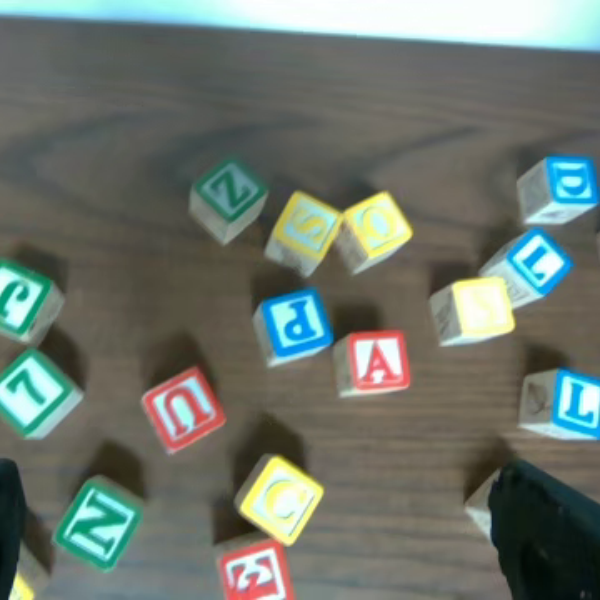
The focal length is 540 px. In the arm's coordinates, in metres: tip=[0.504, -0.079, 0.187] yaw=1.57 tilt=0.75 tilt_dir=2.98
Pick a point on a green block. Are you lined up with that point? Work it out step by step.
Green block: at (95, 530)
Going straight down, the gripper lands at: (195, 471)
Error right in the picture ~ -0.044 m
Error up in the picture ~ -0.025 m
Picture right, in the arm's axes = (cos(yaw), sin(yaw)) = (cos(1.57), sin(1.57)) = (0.001, 1.000)
Picture up, in the arm's axes = (-sin(yaw), cos(yaw)) = (-1.000, 0.001)
Move = error right * picture right + error up * picture up = -0.044 * (0.001, 1.000) + (-0.025) * (-1.000, 0.001) = (0.025, -0.044) m
New position = tip + move = (0.504, -0.079) + (0.025, -0.044) = (0.529, -0.123) m
Length of the move = sqrt(0.025**2 + (-0.044)**2) = 0.051 m
Lined up (within 0.02 m)? 0.051 >= 0.02, so no
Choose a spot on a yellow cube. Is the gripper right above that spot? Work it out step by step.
Yellow cube: at (307, 225)
Going straight down, the gripper lands at: (195, 471)
Error right in the picture ~ 0.051 m
Error up in the picture ~ 0.124 m
Picture right, in the arm's axes = (cos(yaw), sin(yaw)) = (cos(1.57), sin(1.57)) = (0.001, 1.000)
Picture up, in the arm's axes = (-sin(yaw), cos(yaw)) = (-1.000, 0.001)
Move = error right * picture right + error up * picture up = 0.051 * (0.001, 1.000) + 0.124 * (-1.000, 0.001) = (-0.124, 0.051) m
New position = tip + move = (0.504, -0.079) + (-0.124, 0.051) = (0.380, -0.028) m
Length of the move = sqrt((-0.124)**2 + 0.051**2) = 0.134 m
Lined up (within 0.02 m)? 0.134 >= 0.02, so no
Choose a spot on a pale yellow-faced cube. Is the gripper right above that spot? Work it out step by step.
Pale yellow-faced cube: at (470, 305)
Going straight down, the gripper lands at: (195, 471)
Error right in the picture ~ 0.140 m
Error up in the picture ~ 0.086 m
Picture right, in the arm's axes = (cos(yaw), sin(yaw)) = (cos(1.57), sin(1.57)) = (0.001, 1.000)
Picture up, in the arm's axes = (-sin(yaw), cos(yaw)) = (-1.000, 0.001)
Move = error right * picture right + error up * picture up = 0.140 * (0.001, 1.000) + 0.086 * (-1.000, 0.001) = (-0.086, 0.140) m
New position = tip + move = (0.504, -0.079) + (-0.086, 0.140) = (0.418, 0.061) m
Length of the move = sqrt((-0.086)**2 + 0.140**2) = 0.164 m
Lined up (within 0.02 m)? 0.164 >= 0.02, so no
